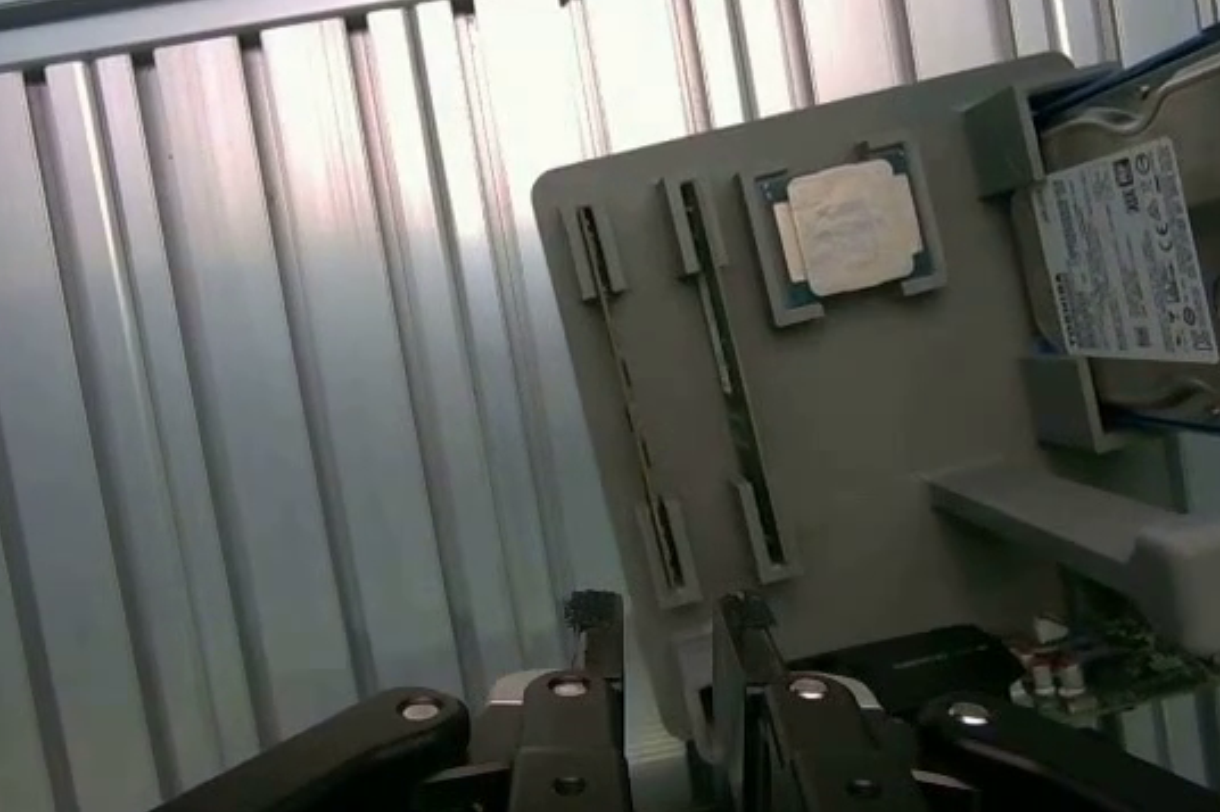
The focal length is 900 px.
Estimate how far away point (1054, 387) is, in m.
0.31
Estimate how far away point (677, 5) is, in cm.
33.9
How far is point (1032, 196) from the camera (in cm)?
30.6
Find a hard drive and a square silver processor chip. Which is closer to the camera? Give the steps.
Hard drive: at (1161, 239), depth ≈ 24.6 cm
Square silver processor chip: at (852, 226), depth ≈ 31.6 cm
Depths: 24.6 < 31.6
Closer: hard drive
